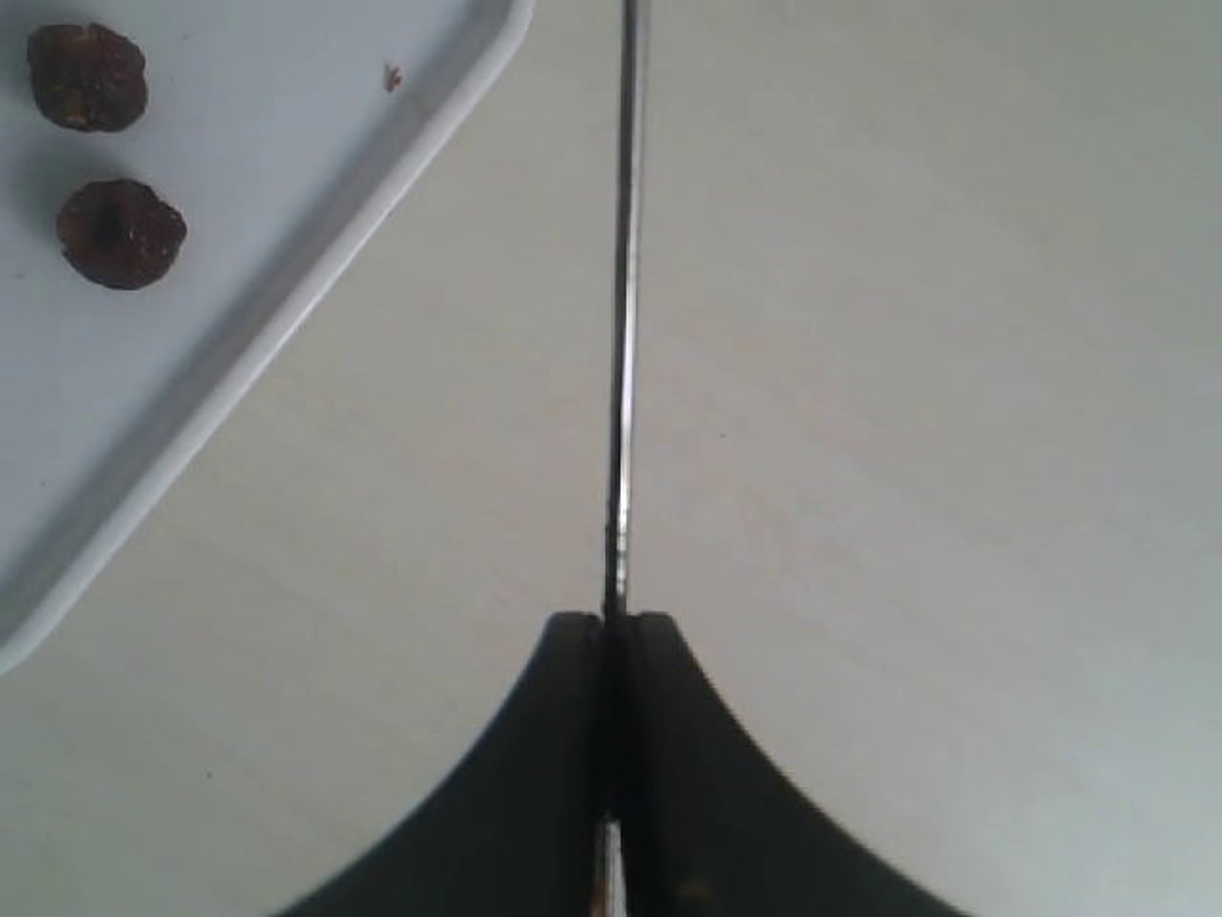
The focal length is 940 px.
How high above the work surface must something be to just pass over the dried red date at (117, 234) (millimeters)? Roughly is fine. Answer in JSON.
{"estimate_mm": 20}
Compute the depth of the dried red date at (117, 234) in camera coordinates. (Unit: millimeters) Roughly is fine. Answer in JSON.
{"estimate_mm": 236}
